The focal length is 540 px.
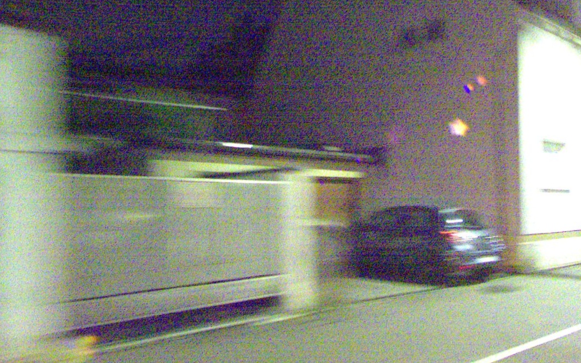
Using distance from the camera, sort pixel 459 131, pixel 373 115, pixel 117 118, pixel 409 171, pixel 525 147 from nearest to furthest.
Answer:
pixel 117 118 → pixel 525 147 → pixel 459 131 → pixel 409 171 → pixel 373 115

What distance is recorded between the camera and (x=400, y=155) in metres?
14.2

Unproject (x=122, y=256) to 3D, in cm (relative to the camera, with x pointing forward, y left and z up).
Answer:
(559, 176, -76)

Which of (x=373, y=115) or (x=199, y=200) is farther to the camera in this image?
(x=373, y=115)

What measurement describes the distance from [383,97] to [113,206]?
1041 cm

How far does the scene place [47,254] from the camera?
5.00m

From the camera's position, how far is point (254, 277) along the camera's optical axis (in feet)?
22.4

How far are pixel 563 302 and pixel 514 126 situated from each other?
4.89 m

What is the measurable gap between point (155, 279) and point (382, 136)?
9914 mm

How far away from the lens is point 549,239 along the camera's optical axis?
495 inches

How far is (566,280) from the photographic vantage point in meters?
10.6

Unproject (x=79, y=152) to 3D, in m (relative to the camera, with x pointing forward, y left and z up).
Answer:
(12.81, 5.03, 0.66)

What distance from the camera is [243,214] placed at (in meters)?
6.79

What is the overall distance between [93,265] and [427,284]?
650 centimetres

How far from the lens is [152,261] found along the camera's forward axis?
5.83 metres

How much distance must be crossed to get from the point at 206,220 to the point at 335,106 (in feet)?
33.5

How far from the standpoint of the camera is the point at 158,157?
34.6 feet

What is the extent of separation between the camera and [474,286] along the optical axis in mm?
9690

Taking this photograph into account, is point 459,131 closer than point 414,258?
No

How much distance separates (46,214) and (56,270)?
1.74 feet

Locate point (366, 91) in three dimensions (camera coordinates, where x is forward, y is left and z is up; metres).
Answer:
(15.13, -2.11, 2.40)

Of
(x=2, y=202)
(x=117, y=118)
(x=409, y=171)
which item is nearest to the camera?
(x=2, y=202)

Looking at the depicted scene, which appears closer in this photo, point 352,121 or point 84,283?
point 84,283
